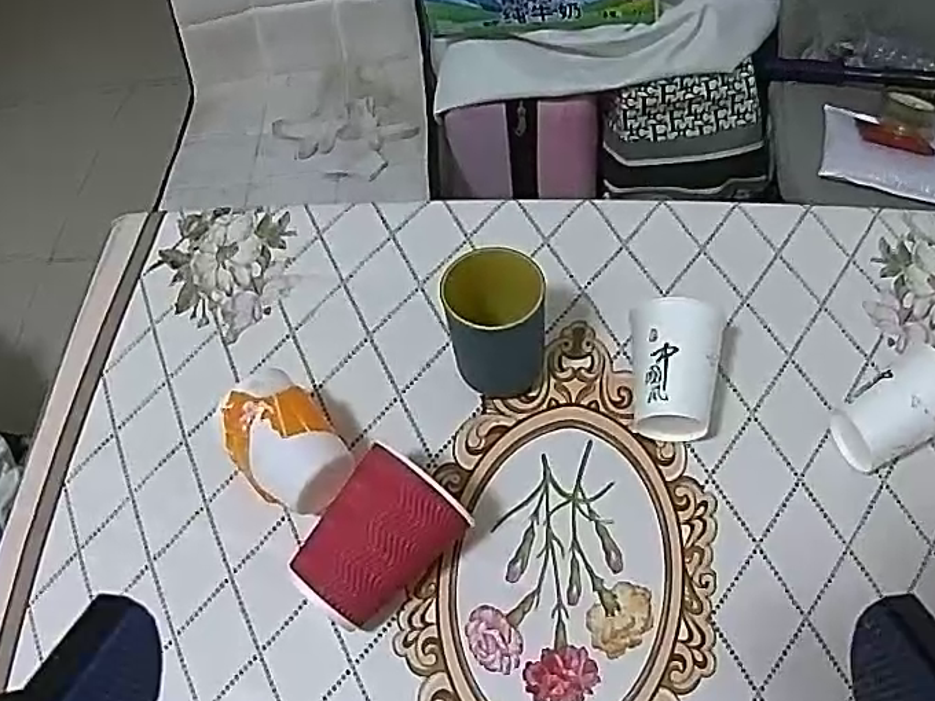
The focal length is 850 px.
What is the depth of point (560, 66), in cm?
120.0
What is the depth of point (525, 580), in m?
0.58
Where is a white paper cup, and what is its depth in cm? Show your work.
Position in the image: (675, 330)
Endpoints: (632, 364), (717, 374)
Size in the image = √((717 − 632)² + (374 − 364)²) = 86 px
True size ≈ 6.2 cm
Distance = focal length × true size / size in the image = 850 × 6.2 / 86 = 61.3 cm
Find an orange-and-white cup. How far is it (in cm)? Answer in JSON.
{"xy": [278, 436], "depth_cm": 57.0}
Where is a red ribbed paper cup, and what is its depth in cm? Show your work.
Position in the image: (393, 516)
Endpoints: (334, 612), (427, 475)
Size in the image = √((427 − 334)² + (612 − 475)²) = 166 px
True size ≈ 10.9 cm
Distance = focal length × true size / size in the image = 850 × 10.9 / 166 = 55.8 cm
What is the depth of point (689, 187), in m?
1.30
